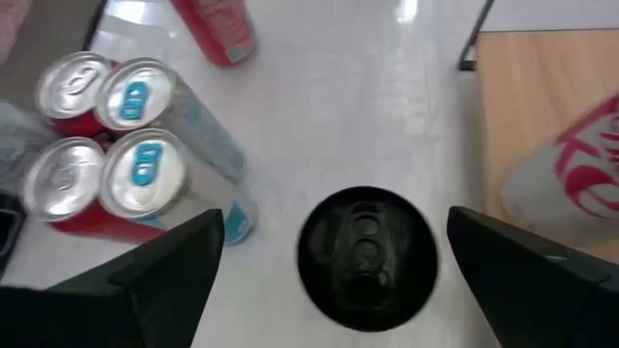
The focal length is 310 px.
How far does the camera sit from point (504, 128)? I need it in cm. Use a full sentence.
The distance from the camera to point (504, 128) is 24.2 centimeters.
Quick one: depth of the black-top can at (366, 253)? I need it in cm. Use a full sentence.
The distance between the lens and the black-top can at (366, 253) is 11.6 centimeters.
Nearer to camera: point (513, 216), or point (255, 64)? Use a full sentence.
Of point (513, 216) and point (255, 64), nearest the camera position is point (513, 216).
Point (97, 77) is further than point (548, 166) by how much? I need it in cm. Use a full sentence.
Depth-wise, point (97, 77) exceeds point (548, 166) by 4.8 centimeters.
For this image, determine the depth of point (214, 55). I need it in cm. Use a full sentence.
The range from the camera to point (214, 55) is 32.8 centimeters.
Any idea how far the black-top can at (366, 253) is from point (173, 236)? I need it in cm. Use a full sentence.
Taking depth into account, the black-top can at (366, 253) and point (173, 236) are 6.8 centimeters apart.
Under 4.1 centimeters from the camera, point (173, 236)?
Nope
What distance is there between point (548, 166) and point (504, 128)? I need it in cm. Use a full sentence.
The 3D distance between point (548, 166) and point (504, 128) comes to 8.7 centimeters.
